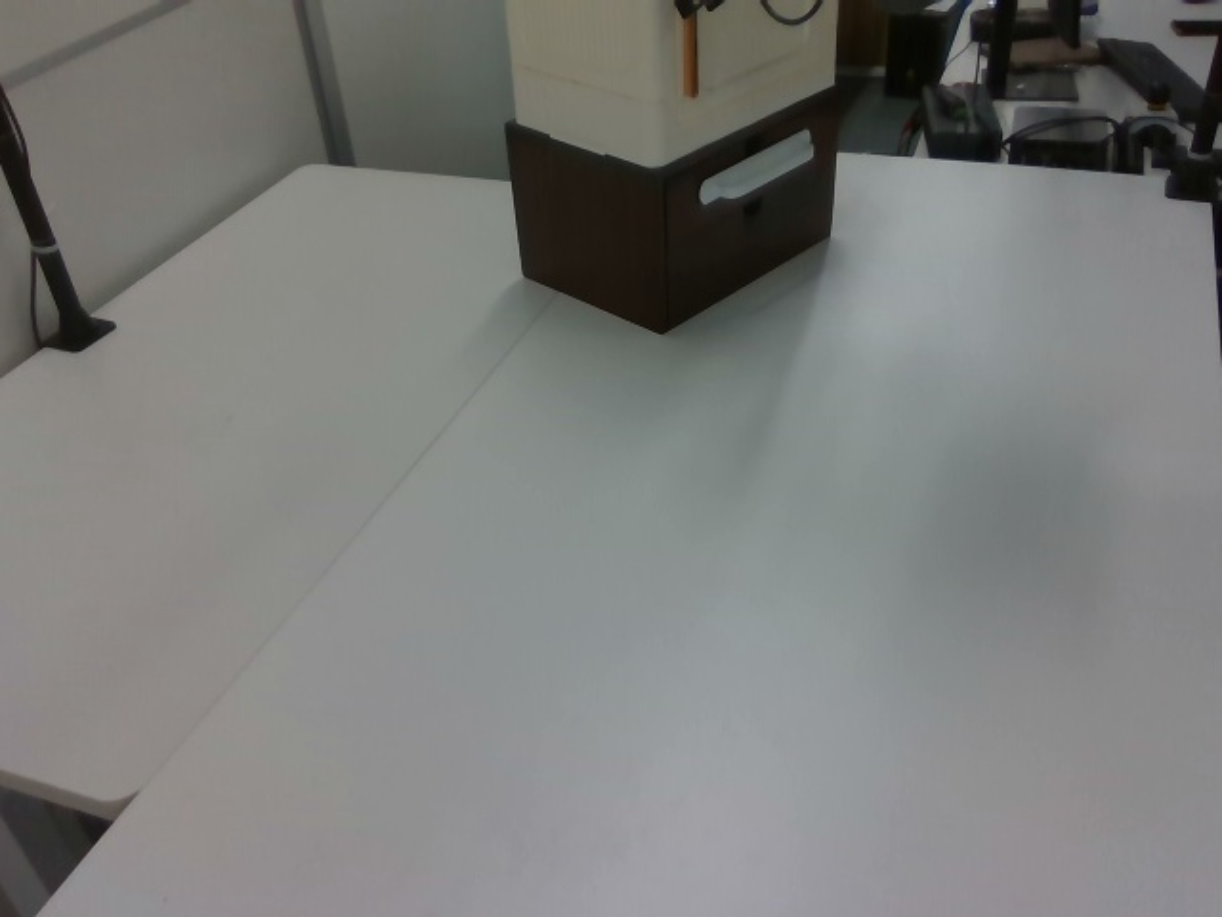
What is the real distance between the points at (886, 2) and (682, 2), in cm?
27.5
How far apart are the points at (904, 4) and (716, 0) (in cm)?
30.9
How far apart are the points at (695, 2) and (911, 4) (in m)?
0.280
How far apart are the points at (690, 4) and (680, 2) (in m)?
0.012
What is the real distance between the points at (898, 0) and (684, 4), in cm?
28.9
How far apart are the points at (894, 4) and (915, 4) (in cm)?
1.8
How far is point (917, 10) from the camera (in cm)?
96.7
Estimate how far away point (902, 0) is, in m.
0.960
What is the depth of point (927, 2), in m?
0.956
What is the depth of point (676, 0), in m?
1.195
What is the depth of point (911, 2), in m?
0.960
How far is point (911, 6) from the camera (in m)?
0.965
